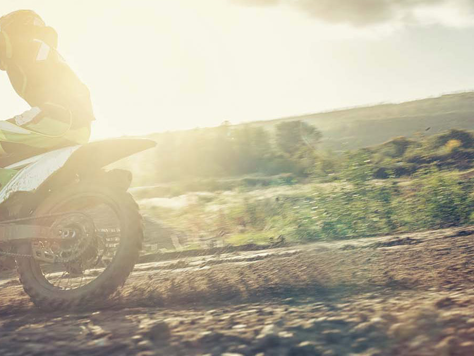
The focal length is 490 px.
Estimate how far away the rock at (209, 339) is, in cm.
225.6
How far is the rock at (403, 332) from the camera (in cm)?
201.4
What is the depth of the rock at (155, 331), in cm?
243.0
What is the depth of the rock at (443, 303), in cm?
230.3
